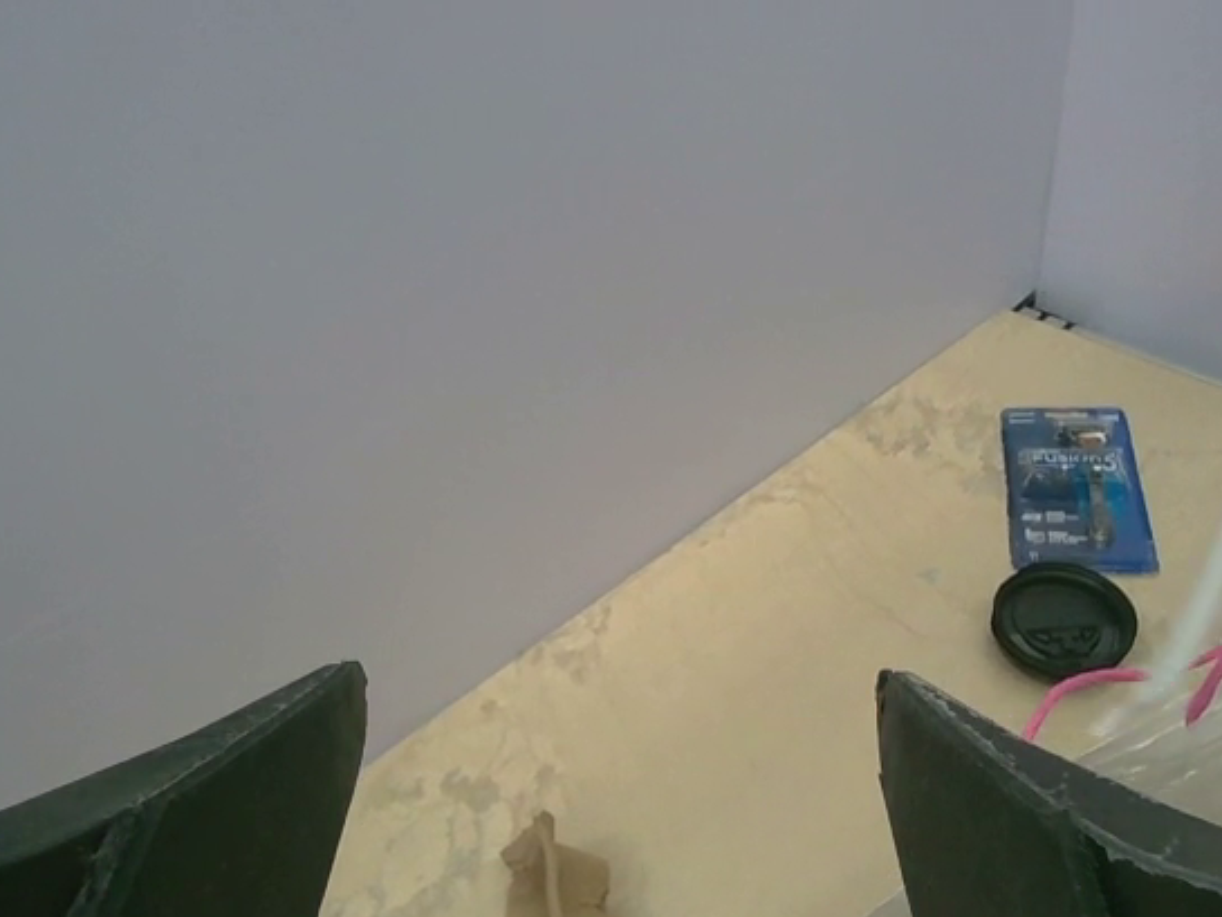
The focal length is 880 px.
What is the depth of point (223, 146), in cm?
41.1
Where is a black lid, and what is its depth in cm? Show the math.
Pixel: (1061, 622)
Edge pixels: (992, 622), (1135, 622)
Apparent span = 1135 - 992 = 143 px
Real span ≈ 9.4 cm
Distance = focal length * real span / apparent span = 880 * 9.4 / 143 = 57.8 cm
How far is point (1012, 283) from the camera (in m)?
0.898
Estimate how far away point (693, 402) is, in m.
0.690
